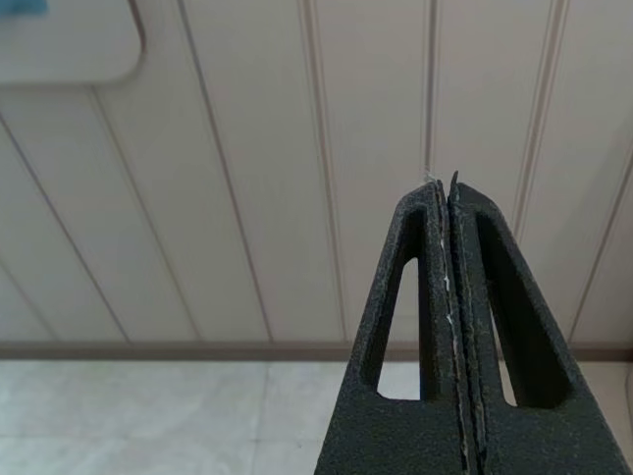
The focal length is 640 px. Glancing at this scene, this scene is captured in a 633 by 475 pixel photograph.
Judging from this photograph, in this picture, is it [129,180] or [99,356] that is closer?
[129,180]

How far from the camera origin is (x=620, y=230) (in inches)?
32.12

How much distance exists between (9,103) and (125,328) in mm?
440

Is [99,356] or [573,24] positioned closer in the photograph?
[573,24]

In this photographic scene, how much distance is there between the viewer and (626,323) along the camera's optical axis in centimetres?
96.9

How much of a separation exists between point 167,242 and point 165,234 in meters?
0.02

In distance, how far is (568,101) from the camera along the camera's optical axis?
2.227 ft

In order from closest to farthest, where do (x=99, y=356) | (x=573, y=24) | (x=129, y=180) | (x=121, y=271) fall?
(x=573, y=24), (x=129, y=180), (x=121, y=271), (x=99, y=356)

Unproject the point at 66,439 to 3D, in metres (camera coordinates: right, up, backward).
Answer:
(-0.383, -0.312, -1.049)

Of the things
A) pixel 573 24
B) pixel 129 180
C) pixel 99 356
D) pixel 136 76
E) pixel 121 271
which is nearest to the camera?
pixel 573 24

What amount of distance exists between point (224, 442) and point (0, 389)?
0.40 m

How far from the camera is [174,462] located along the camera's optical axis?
1003mm

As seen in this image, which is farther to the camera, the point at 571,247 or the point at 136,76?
the point at 571,247

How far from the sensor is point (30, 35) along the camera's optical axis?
0.67m

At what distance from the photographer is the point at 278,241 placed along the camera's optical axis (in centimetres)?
89.6

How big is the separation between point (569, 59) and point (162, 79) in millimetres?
433

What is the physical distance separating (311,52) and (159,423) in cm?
65.8

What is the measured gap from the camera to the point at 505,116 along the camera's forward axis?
70.2 centimetres

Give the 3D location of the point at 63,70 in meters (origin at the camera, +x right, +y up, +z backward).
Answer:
(-0.259, 0.174, -0.696)

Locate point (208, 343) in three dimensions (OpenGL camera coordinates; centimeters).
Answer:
(-17.5, -17.5, -110.0)

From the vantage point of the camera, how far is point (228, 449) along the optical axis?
1006 mm

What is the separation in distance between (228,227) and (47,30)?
0.33 m

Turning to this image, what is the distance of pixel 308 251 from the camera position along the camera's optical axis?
2.984 feet
